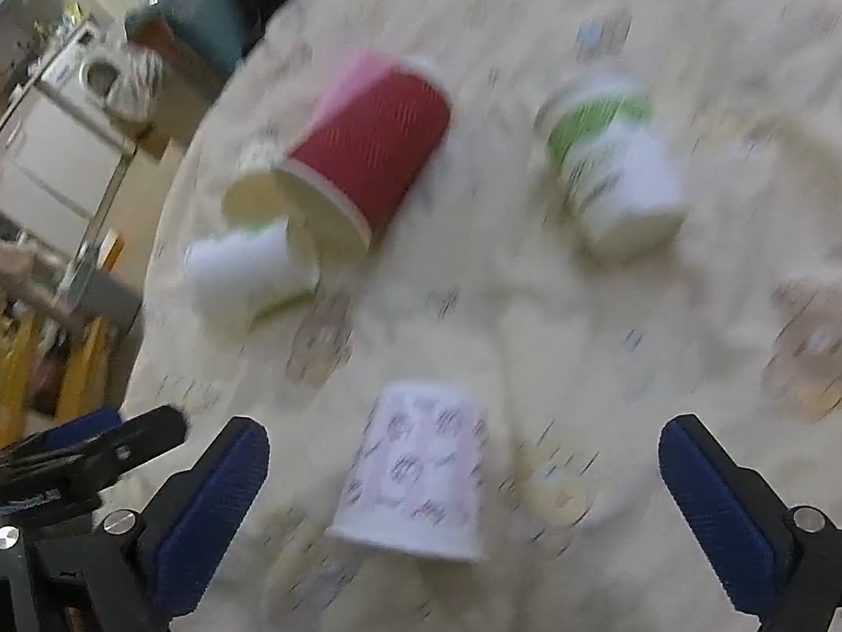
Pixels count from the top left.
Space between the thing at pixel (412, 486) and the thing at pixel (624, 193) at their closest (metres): 0.098
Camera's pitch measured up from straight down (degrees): 39
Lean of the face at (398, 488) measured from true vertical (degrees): 69
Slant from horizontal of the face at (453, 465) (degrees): 55
